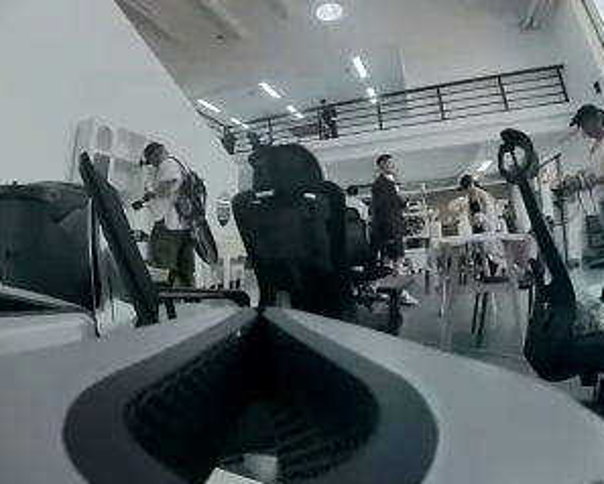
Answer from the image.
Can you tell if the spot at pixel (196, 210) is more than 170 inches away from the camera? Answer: no
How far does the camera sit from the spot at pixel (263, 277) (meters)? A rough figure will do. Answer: approx. 1.16 meters
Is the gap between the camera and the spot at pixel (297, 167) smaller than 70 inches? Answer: yes
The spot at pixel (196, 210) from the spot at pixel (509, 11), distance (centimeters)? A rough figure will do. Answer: approx. 673 centimeters
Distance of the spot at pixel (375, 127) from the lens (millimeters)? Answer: approx. 5947 millimeters
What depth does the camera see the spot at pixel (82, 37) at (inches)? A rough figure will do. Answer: approx. 79 inches
